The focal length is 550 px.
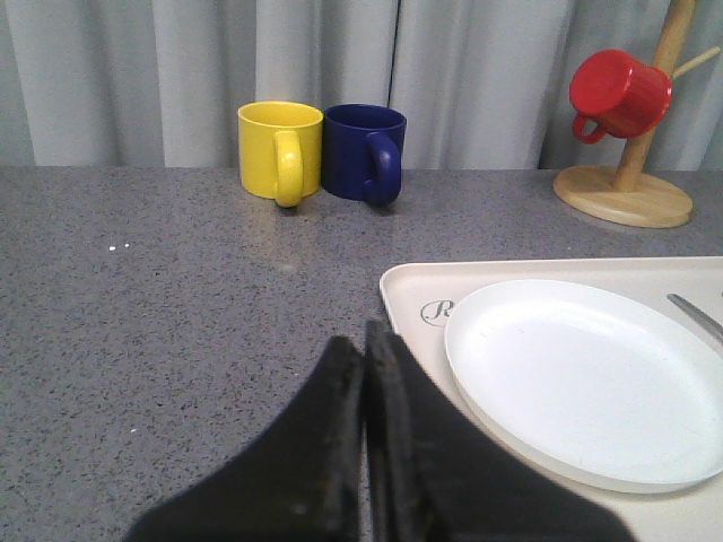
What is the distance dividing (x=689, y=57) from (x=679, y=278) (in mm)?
334

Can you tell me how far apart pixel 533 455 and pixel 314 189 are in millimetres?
374

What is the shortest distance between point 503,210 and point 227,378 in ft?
1.202

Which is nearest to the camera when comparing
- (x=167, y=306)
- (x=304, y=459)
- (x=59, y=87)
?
(x=304, y=459)

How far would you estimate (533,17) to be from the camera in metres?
0.613

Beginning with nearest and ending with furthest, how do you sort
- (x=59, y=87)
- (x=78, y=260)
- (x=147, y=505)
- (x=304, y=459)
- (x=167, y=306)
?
(x=304, y=459) < (x=147, y=505) < (x=167, y=306) < (x=78, y=260) < (x=59, y=87)

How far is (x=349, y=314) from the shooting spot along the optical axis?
420 millimetres

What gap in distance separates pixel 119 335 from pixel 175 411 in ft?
0.284

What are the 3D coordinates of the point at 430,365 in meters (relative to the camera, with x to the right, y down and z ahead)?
(0.046, 0.081, 0.375)

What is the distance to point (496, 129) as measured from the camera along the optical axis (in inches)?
26.78

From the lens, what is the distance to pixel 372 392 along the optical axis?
0.355ft

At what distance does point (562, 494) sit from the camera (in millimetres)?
63

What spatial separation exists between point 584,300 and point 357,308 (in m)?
0.176

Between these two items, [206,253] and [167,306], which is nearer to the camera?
[167,306]

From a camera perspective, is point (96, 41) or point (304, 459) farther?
point (96, 41)

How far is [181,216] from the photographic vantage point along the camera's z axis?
54.0cm

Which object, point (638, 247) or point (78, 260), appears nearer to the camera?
point (78, 260)

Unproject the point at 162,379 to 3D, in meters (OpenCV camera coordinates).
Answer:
(-0.125, 0.083, 0.347)

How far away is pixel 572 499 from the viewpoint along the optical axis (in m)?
0.062

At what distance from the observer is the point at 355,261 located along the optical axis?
1.599 ft

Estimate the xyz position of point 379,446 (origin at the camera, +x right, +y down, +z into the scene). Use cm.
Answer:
(0.3, 3.5, 9.7)

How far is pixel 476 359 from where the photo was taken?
382 mm
